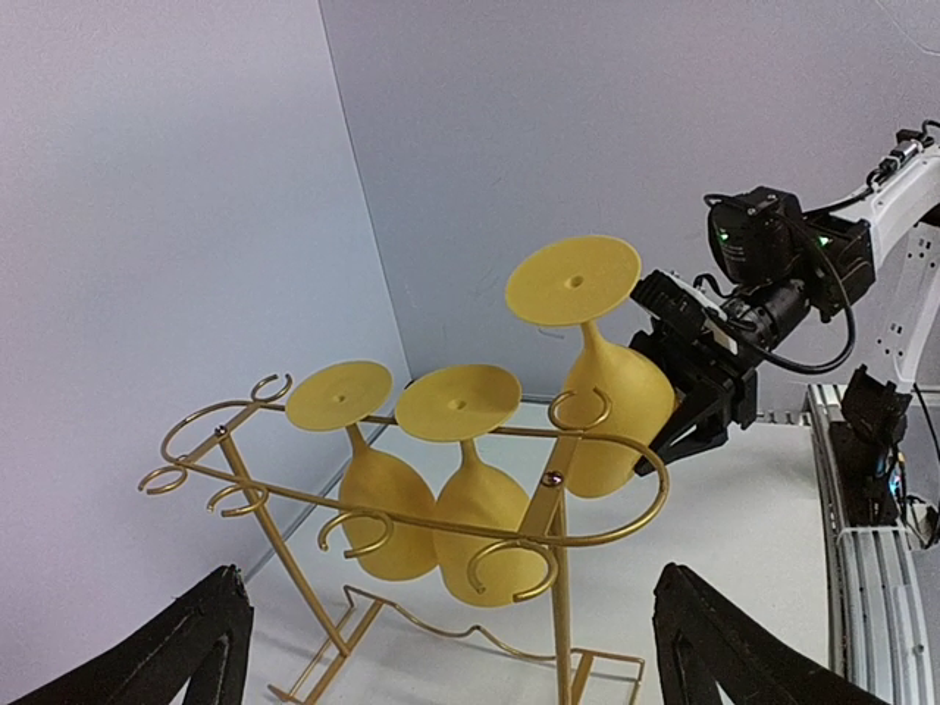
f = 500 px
What's the approach distance from the fingertips to the gold rack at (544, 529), in mm? Digits only.
82

Could you work out how far sideways the hand has to go to line up with the gold rack, in mm?
right by 36

